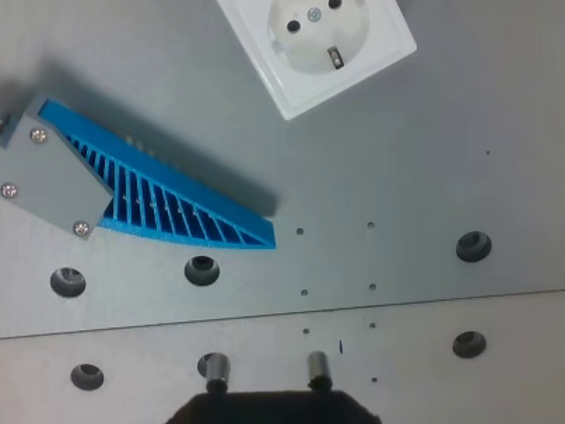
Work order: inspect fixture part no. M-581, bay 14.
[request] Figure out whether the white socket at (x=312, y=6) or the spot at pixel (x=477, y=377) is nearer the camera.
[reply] the white socket at (x=312, y=6)
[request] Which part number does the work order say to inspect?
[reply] M-581
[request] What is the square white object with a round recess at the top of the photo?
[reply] It is a power socket.
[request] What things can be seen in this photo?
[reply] A white power socket, a blue ribbed finger on a grey bracket, a grey metal surface with holes, and part of a dark gripper with two metal pins.
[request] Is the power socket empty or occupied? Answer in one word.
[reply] Empty
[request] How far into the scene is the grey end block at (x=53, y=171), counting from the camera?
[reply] approximately 36.7 cm
